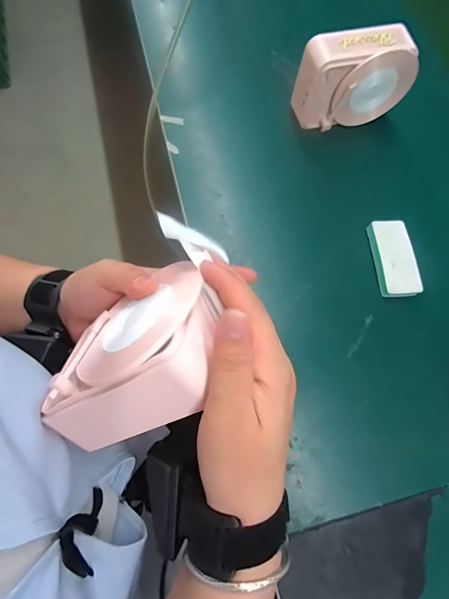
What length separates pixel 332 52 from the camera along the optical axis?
0.39 meters

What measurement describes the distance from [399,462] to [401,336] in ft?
0.42

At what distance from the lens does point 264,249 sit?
0.41m

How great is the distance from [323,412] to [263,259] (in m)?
0.17

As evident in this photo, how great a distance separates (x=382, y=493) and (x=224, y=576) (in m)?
0.20

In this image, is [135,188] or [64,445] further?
[135,188]

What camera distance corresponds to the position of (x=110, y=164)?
157.6 cm

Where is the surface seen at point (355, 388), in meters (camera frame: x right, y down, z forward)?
(0.133, 0.090, 0.363)

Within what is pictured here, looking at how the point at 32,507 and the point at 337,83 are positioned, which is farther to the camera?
the point at 337,83

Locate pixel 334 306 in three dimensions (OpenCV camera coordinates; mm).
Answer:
(122, 8, 394)

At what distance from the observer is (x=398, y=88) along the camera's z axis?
439 mm

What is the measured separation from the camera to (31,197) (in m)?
1.38

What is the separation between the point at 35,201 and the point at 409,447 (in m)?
1.49

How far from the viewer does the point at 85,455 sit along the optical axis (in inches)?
9.93

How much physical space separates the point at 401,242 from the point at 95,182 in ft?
4.38

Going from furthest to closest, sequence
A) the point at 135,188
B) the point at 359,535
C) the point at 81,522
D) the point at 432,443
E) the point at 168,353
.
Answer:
the point at 135,188
the point at 432,443
the point at 359,535
the point at 81,522
the point at 168,353

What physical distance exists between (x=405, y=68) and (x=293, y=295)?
0.30 m

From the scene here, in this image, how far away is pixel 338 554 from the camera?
0.31 meters

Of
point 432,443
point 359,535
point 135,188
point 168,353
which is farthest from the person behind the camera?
point 135,188

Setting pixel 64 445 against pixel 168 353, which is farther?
pixel 64 445

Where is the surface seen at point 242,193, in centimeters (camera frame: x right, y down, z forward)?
(2.2, -13.1, 44.0)

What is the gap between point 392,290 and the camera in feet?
1.27

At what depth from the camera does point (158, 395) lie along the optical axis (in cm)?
20.4
